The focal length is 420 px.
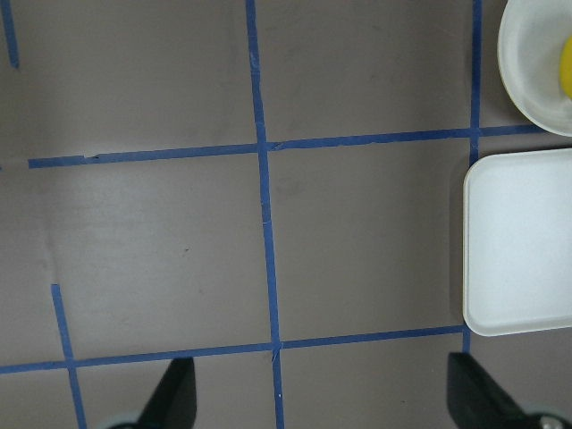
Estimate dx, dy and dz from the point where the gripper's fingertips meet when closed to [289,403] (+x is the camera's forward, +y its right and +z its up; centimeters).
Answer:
(36.3, -1.0, -18.0)

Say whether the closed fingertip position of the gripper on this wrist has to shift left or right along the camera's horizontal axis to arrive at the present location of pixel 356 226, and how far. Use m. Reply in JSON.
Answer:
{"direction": "right", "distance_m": 0.067}

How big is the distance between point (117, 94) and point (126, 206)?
4.70 inches

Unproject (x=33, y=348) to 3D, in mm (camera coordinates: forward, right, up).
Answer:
(488, -300, -158)

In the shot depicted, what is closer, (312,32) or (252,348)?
(312,32)

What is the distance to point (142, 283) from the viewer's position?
47.8 cm

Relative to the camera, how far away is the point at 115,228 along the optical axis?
1.515ft

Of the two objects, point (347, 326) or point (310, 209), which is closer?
point (310, 209)

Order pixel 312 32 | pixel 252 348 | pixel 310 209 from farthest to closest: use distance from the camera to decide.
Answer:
pixel 252 348 > pixel 310 209 > pixel 312 32

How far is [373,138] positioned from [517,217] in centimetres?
19.6

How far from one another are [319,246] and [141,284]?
20.9 centimetres

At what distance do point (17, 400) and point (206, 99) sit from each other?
0.43 meters

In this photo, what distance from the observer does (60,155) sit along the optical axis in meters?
0.44

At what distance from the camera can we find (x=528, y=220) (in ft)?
1.60

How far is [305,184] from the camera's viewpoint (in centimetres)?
46.3

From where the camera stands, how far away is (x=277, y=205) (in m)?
0.47

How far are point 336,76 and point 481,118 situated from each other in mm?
168

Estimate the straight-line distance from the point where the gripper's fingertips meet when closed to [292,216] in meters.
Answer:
0.32

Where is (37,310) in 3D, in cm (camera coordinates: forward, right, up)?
(47.8, -28.8, -11.1)

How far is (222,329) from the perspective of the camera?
1.627ft

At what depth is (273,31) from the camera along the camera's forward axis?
16.79 inches

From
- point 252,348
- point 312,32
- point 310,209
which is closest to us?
point 312,32

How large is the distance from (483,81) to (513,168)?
10.4 cm

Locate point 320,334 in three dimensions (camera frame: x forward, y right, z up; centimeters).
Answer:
(50.5, 3.9, -14.6)

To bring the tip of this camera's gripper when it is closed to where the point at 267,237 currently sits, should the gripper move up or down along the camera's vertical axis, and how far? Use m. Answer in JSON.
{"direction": "up", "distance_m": 0.032}

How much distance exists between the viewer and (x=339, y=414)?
53.1 cm
